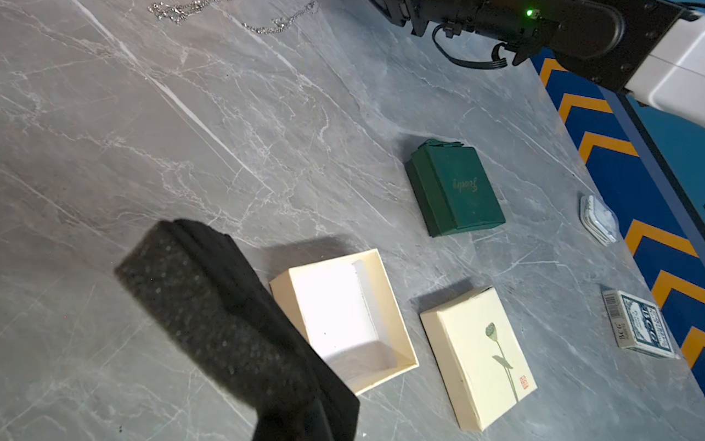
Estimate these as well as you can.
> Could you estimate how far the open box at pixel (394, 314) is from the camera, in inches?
Somewhere near 11.7 in.
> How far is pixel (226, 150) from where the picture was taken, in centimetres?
Around 28.9 cm.
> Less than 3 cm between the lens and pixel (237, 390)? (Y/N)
N.
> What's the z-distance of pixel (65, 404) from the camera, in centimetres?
18.1 cm, roughly.
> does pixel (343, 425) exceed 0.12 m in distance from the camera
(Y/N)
N.
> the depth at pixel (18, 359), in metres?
Pixel (18, 359) sits about 0.173 m away.
